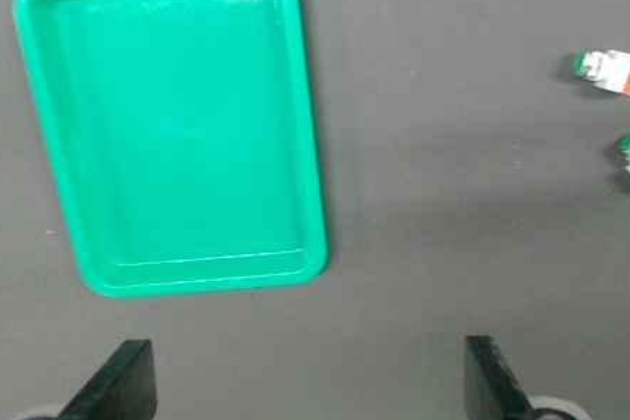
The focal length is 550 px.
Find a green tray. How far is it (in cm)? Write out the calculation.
Pixel: (166, 68)
Edges: (45, 141), (310, 112)
Size in the image = sqrt((310 - 45)^2 + (141 - 112)^2) = 267 px
Actual size: about 26.4 cm
Depth = focal length * actual size / size in the image = 550 * 26.4 / 267 = 54.4 cm
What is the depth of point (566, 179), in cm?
57.6
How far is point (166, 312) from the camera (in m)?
0.625
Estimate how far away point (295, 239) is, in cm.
59.6
